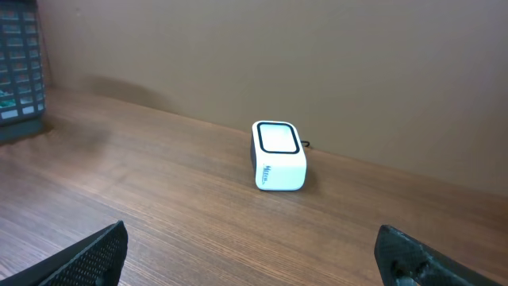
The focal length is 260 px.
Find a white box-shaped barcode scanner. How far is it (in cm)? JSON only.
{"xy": [278, 155], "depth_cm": 44.8}
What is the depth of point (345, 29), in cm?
51.8
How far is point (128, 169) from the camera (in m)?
0.469
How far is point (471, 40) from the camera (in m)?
0.451
